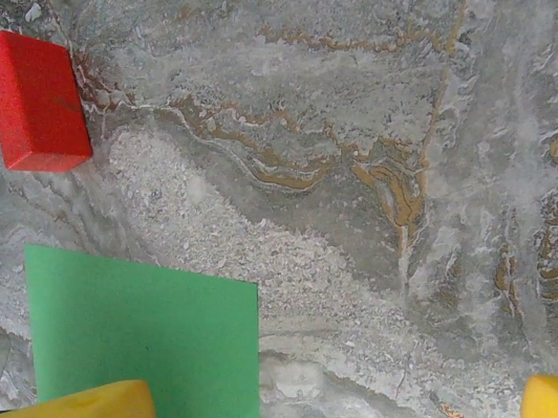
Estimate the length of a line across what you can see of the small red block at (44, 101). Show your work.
Actual size: about 6.4 cm
Edge pixels: (44, 42), (44, 170)
Size in pixels = 170 - 42 = 128 px
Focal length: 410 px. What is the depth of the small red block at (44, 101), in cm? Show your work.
Distance from the camera = focal length * actual size / size in pixels = 410 * 6.4 / 128 = 20.5 cm
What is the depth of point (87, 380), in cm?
24.7
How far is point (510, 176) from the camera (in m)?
0.118
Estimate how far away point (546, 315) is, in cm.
11.7
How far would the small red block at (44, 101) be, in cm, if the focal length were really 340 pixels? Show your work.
Distance from the camera = focal length * actual size / size in pixels = 340 * 6.4 / 128 = 17.0 cm
